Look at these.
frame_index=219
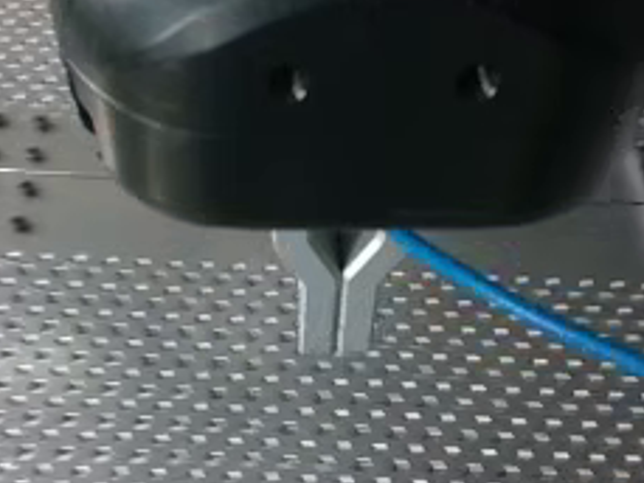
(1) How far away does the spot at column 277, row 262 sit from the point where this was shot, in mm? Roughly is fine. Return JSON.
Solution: {"answer_mm": 540}
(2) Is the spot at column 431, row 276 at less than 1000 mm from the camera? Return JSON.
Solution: {"answer": true}
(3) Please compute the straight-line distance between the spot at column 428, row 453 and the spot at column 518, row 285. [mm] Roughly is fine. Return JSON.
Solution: {"answer_mm": 136}
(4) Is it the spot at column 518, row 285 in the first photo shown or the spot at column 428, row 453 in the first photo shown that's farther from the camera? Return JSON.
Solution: {"answer": "spot at column 518, row 285 in the first photo shown"}
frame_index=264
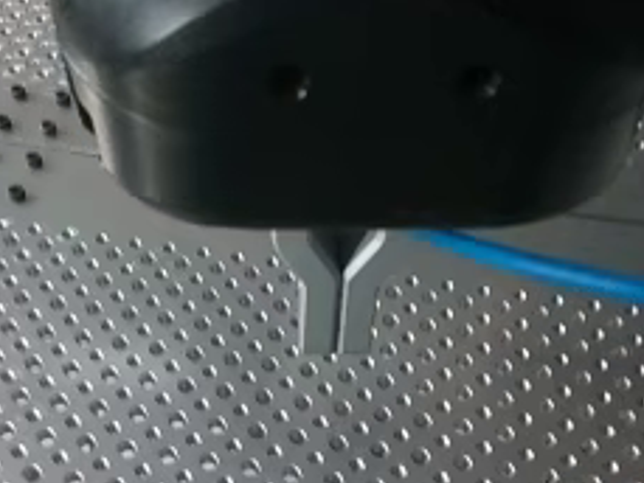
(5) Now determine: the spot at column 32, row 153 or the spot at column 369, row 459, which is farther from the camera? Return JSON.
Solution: {"answer": "spot at column 32, row 153"}
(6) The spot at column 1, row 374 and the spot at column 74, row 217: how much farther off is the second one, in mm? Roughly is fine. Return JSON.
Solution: {"answer_mm": 74}
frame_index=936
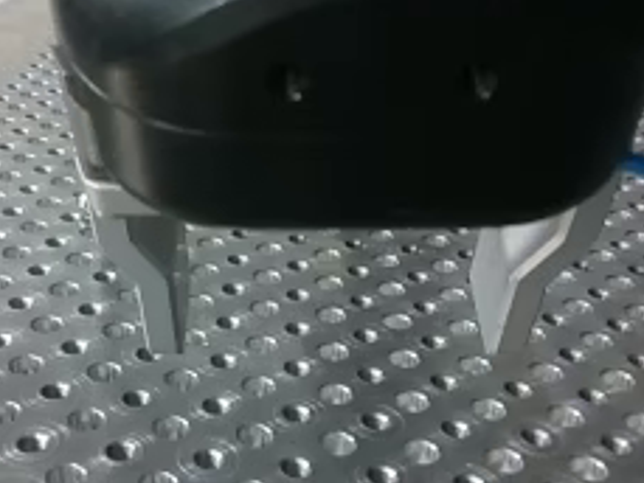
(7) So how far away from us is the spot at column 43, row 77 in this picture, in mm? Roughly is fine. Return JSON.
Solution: {"answer_mm": 434}
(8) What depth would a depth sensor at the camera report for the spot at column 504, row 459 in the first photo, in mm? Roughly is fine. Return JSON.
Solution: {"answer_mm": 470}
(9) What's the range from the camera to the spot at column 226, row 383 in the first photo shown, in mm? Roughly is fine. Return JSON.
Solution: {"answer_mm": 482}
